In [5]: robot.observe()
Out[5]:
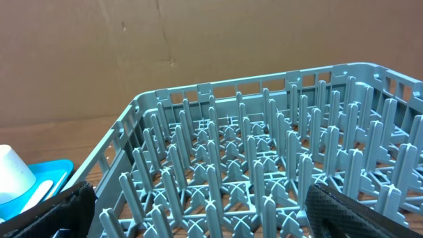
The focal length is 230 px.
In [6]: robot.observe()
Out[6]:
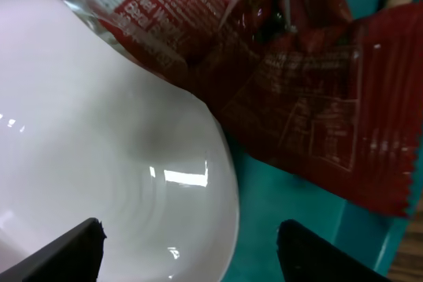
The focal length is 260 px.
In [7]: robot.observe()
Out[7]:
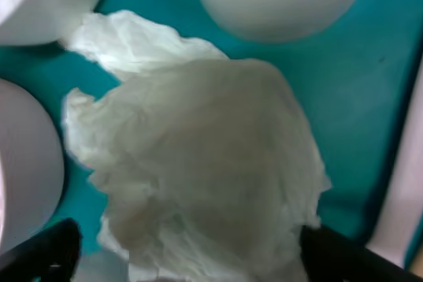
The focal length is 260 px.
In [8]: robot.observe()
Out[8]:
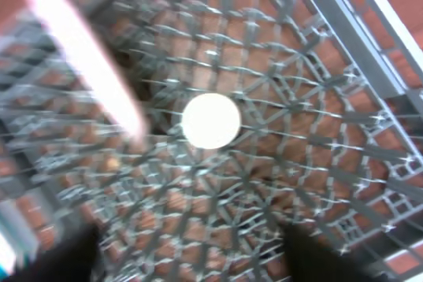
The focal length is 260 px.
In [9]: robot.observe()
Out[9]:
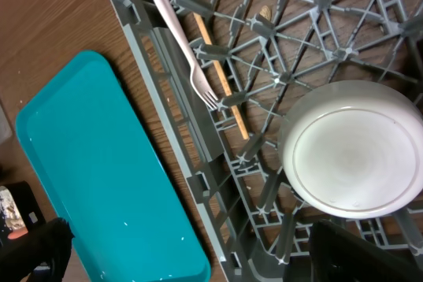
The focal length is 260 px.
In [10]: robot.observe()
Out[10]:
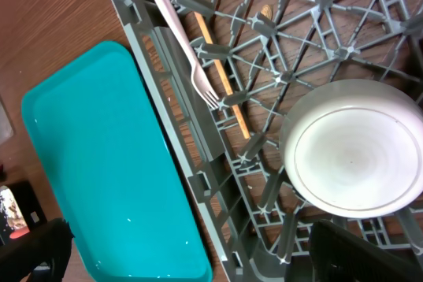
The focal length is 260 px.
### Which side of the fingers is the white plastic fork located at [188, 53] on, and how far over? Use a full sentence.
The off-center distance of the white plastic fork located at [188, 53] from the gripper centerline is 0.3 cm left.

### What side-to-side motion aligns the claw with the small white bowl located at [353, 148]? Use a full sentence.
Taken left-right from the claw, the small white bowl located at [353, 148] is located 12.1 cm right.

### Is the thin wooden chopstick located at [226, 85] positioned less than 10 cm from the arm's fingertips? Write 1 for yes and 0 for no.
0

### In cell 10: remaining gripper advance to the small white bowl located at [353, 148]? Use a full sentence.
Projected onto the approach axis, the distance from the fingertips to the small white bowl located at [353, 148] comes to 9.7 cm.

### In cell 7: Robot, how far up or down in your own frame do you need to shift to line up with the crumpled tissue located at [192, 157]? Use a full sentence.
In the end effector frame, the vertical misalignment between the approach axis and the crumpled tissue located at [192, 157] is 3.6 cm up.

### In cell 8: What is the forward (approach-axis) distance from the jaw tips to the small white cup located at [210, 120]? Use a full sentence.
The forward offset of the small white cup located at [210, 120] from the gripper's fingertips along the approach axis is 17.6 cm.

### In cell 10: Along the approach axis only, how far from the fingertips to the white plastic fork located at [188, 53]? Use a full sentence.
The forward offset of the white plastic fork located at [188, 53] from the gripper's fingertips along the approach axis is 23.5 cm.

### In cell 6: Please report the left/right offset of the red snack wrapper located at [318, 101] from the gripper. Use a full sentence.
With respect to the gripper tips, the lateral displacement of the red snack wrapper located at [318, 101] is 3.5 cm right.

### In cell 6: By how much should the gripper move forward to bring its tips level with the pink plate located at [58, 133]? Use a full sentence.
The along-axis distance from the fingertips to the pink plate located at [58, 133] works out to 4.4 cm.

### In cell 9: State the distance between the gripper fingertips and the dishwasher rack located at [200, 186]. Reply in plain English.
Straight-line range from the fingertips to the dishwasher rack located at [200, 186]: 17.6 cm.

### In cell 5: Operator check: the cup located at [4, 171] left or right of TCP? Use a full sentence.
Aligning the TCP with the cup located at [4, 171] requires a shift to the left.

